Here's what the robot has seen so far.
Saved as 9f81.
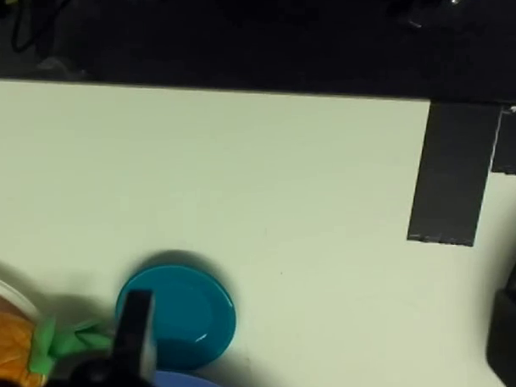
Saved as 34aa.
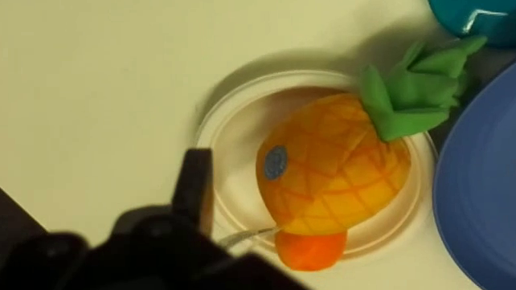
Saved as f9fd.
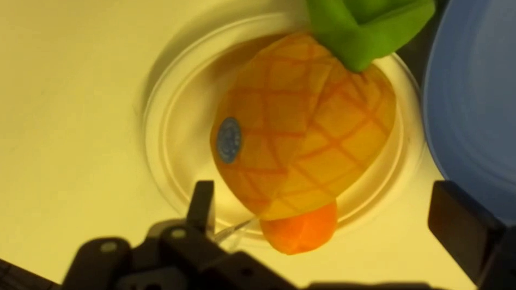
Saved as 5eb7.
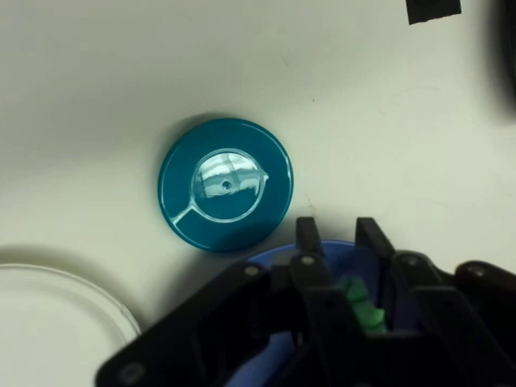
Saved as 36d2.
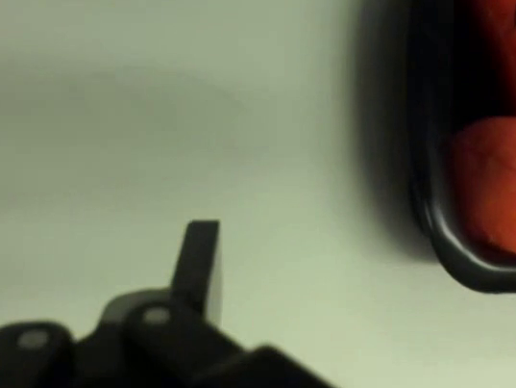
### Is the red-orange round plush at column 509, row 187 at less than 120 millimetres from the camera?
no

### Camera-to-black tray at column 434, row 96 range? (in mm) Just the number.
244

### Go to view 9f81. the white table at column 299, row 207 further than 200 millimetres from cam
yes

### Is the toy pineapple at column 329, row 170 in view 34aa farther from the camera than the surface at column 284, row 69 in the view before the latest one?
yes

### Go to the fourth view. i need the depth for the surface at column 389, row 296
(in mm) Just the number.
130

